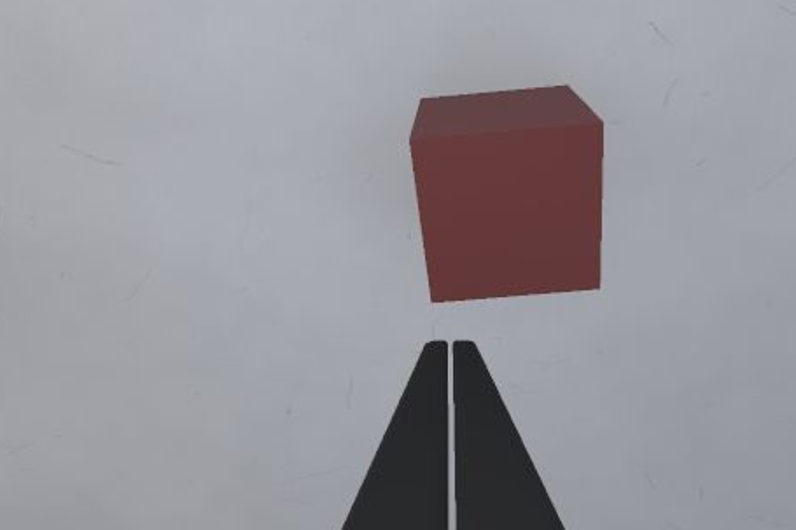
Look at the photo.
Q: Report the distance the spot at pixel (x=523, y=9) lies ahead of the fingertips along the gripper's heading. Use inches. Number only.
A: 1.8
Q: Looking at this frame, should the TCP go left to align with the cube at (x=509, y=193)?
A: No.
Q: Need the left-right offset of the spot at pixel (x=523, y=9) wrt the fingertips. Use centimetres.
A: 1.9 right
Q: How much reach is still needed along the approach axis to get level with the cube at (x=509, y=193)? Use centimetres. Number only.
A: 0.7
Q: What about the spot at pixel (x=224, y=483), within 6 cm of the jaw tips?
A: No.
